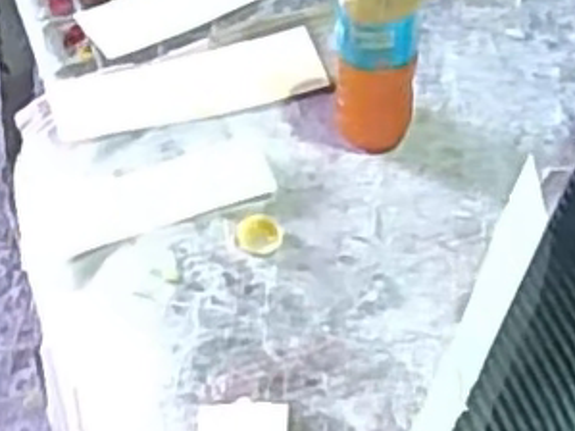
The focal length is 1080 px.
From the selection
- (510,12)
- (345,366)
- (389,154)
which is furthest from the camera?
(510,12)

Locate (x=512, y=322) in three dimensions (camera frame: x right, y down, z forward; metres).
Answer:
(0.086, 0.041, 0.425)

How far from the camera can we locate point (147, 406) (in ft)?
2.431

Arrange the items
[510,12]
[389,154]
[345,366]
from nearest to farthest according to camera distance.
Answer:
[345,366] → [389,154] → [510,12]

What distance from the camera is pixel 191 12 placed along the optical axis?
0.972 meters

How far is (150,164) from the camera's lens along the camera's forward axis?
2.771 ft

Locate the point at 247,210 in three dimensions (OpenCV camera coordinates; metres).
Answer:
(-0.031, -0.004, 0.823)

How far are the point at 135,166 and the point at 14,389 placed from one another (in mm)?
826

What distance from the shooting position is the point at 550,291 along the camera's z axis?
0.427 m

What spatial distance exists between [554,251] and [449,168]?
1.397ft

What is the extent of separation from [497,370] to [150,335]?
1.278 ft

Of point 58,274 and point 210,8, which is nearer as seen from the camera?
point 58,274

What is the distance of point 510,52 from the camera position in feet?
3.055

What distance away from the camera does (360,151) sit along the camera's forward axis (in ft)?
2.840

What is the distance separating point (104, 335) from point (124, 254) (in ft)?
0.200

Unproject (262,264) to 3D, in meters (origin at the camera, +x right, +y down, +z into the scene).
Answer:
(-0.019, 0.036, 0.798)

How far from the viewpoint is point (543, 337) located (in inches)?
16.44

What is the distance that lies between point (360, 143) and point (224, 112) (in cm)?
11.4

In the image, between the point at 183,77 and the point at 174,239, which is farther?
the point at 183,77

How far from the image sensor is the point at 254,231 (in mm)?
810

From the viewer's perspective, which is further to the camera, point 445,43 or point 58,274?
point 445,43

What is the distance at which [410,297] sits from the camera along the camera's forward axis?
2.601 feet

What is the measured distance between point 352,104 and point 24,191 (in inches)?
10.73
